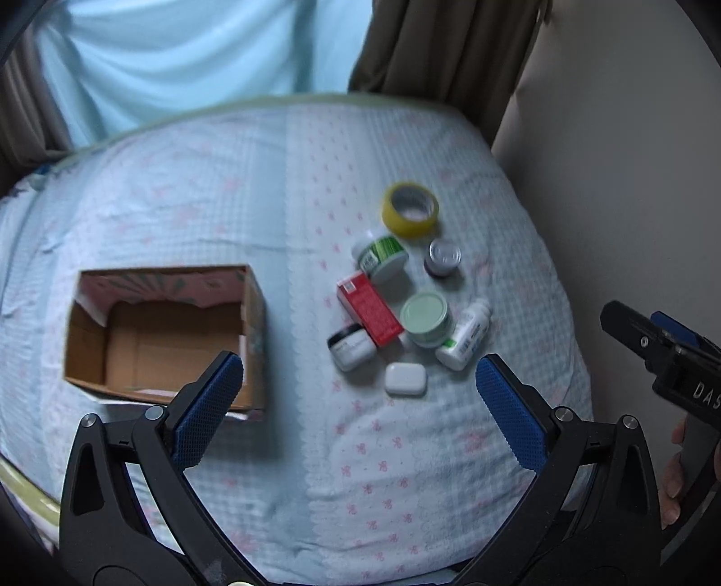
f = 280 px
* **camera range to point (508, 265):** 448 millimeters
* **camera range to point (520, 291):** 427 millimeters
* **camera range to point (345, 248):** 432 millimeters
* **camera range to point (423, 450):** 304 millimeters
